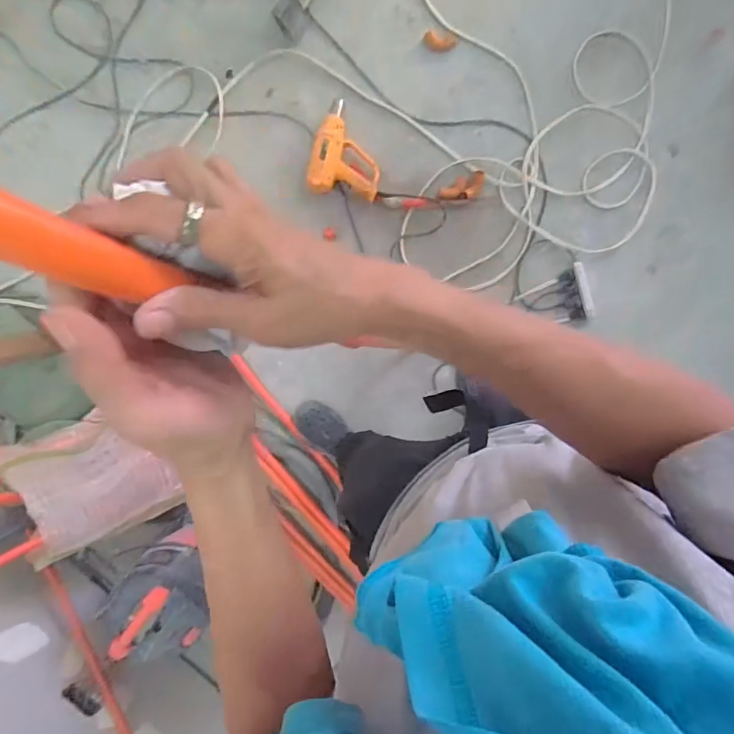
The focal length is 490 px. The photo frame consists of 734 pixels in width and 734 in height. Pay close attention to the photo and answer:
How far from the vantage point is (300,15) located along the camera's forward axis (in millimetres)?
1455

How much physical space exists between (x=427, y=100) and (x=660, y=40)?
0.677 metres

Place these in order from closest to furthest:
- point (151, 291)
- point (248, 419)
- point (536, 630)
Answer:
point (536, 630), point (151, 291), point (248, 419)

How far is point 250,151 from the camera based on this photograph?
1536 mm

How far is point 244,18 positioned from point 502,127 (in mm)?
797

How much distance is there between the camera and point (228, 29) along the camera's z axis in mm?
1481

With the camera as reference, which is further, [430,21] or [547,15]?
[547,15]

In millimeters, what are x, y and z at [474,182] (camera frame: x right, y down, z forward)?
(308, -516, 1410)

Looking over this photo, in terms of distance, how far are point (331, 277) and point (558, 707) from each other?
0.664ft

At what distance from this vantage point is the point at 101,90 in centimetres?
156.7

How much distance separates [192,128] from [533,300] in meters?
1.123

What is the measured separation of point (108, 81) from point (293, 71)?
1.861 feet

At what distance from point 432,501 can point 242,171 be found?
1376mm

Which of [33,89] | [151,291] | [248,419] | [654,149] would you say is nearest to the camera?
[151,291]

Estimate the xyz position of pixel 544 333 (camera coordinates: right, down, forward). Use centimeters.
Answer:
(10.4, -1.9, 28.5)

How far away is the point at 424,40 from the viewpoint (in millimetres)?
1431

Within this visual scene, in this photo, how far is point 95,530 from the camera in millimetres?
1314

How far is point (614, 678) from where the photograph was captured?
0.137 metres

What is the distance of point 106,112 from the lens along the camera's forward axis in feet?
5.187

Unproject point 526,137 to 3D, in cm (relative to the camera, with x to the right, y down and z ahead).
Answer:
(45.5, -64.7, 141.8)

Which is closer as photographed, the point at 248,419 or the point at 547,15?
the point at 248,419

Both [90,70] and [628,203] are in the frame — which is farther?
[90,70]

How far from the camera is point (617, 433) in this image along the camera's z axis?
30.1 centimetres
